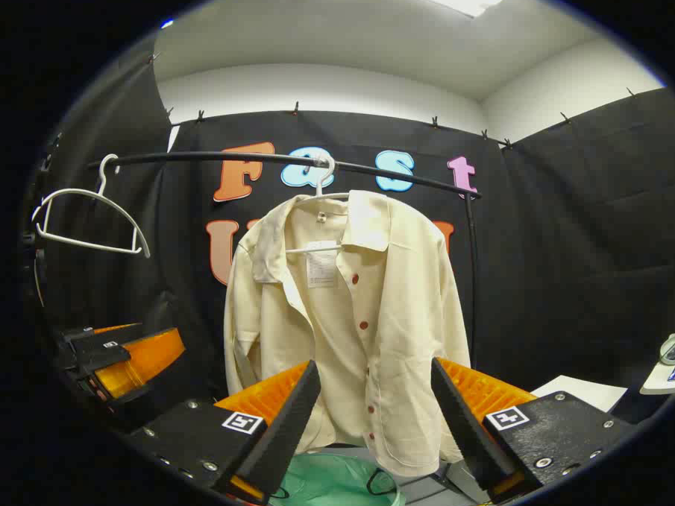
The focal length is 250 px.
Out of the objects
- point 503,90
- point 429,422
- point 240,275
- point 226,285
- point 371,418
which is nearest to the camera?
point 429,422

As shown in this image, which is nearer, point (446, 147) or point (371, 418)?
point (371, 418)

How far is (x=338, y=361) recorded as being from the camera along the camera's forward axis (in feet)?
1.42

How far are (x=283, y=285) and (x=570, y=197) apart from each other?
57.16 inches

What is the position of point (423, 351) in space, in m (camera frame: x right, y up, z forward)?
(0.119, -0.163, 0.302)

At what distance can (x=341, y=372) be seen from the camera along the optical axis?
1.420 feet

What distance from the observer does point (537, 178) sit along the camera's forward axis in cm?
100.1

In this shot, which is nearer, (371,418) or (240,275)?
(371,418)

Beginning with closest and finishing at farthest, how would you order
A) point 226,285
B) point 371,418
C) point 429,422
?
point 429,422
point 371,418
point 226,285

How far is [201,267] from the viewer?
38.08 inches

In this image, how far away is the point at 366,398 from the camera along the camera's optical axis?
362mm

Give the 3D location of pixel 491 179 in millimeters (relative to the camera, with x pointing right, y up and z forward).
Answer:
(897, 508, 1142)

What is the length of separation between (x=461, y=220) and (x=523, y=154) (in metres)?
0.79

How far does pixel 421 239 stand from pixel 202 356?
3.752ft

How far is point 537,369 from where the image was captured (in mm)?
849

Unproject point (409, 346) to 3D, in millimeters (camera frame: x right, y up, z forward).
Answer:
(100, -154, 306)

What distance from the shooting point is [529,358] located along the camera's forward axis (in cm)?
92.8

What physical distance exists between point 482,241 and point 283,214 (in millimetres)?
1084

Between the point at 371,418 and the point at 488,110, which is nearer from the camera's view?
the point at 371,418

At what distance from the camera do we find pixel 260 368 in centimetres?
42.9

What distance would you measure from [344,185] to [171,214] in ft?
2.74

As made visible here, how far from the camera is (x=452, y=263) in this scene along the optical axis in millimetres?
1058

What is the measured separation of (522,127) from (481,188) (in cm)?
103.7
